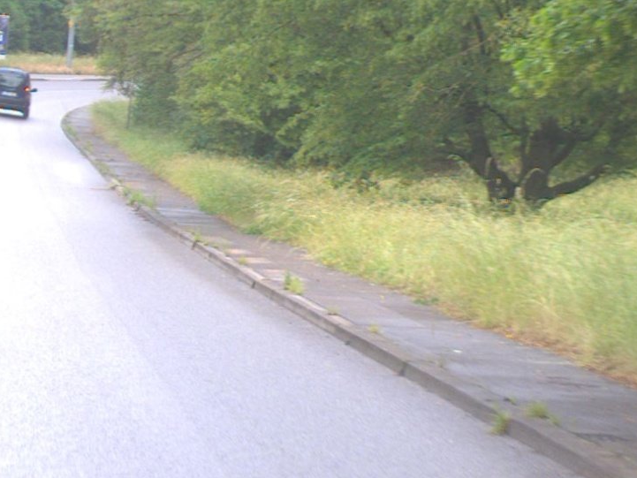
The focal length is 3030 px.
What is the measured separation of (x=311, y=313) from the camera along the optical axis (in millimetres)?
27382

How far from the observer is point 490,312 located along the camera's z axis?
26.2m

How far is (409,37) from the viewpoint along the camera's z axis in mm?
53455

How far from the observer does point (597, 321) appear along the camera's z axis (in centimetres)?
2259

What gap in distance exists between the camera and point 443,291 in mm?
29333

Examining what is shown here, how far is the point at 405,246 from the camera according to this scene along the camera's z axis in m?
33.1

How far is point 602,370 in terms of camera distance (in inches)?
807

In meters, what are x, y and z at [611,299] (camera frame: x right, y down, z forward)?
(2.19, 0.45, 22.62)

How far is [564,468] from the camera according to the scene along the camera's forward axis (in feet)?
48.5

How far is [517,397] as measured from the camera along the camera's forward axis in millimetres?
17571
